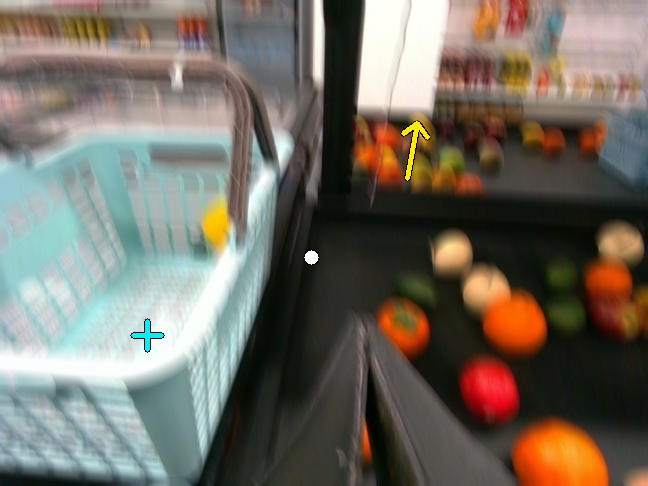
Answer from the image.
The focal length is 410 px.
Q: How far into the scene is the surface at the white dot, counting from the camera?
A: It's about 88.2 centimeters away.
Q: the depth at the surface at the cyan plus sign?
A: 46.8 centimeters from the camera.
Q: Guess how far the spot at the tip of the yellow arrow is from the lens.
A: I'd estimate 162.6 centimeters.
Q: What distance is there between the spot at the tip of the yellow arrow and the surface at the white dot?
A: Around 99.5 centimeters.
